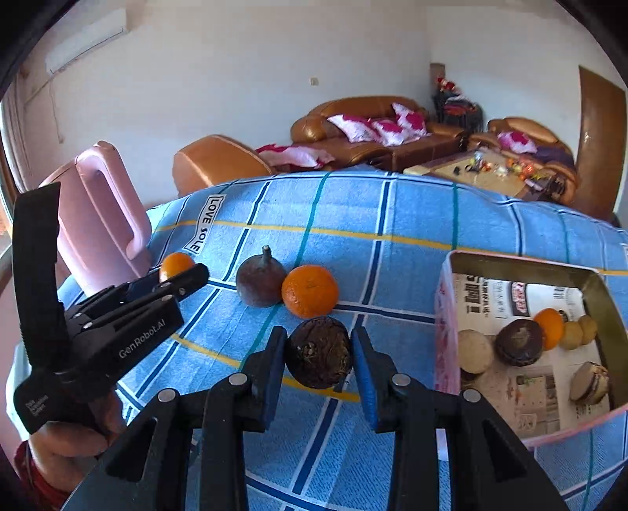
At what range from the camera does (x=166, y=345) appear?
0.202m

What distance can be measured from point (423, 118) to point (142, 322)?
11.178ft

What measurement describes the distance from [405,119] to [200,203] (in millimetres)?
2798

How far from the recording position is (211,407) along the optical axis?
59mm

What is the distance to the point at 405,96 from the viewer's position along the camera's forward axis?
2.655 meters

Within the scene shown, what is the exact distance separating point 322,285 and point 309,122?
2.331 meters

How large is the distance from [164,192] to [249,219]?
2.073 meters

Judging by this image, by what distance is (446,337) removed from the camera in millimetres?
144

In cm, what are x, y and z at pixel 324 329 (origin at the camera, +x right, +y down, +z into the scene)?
(0.4, 2.9, 11.6)

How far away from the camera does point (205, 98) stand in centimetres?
154.9

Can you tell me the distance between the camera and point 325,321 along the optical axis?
0.120 m

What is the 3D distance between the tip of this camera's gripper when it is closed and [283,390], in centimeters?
6.6

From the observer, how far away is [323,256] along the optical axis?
0.256m

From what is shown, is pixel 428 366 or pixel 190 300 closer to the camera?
pixel 428 366

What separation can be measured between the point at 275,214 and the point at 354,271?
0.125 metres

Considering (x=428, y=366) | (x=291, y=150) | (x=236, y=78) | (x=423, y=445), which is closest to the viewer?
(x=423, y=445)

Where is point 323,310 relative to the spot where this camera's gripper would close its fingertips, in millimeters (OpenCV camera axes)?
(5, -3, 73)

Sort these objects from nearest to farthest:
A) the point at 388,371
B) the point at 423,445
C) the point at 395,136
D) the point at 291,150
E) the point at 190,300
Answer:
the point at 423,445
the point at 388,371
the point at 190,300
the point at 291,150
the point at 395,136

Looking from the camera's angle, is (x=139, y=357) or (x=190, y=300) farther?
(x=190, y=300)

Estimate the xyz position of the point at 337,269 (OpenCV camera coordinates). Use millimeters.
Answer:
(21, -1, 245)

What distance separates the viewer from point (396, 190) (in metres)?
0.258

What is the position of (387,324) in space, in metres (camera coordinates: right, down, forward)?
(0.060, 0.046, 0.193)

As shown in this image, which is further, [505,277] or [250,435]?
[505,277]

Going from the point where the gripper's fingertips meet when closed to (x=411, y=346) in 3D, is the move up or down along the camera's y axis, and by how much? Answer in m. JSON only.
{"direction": "down", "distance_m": 0.023}

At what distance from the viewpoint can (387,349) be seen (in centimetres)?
17.6

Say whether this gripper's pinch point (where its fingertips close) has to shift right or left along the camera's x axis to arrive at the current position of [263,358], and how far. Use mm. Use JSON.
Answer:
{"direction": "left", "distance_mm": 22}

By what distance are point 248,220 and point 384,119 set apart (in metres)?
2.670
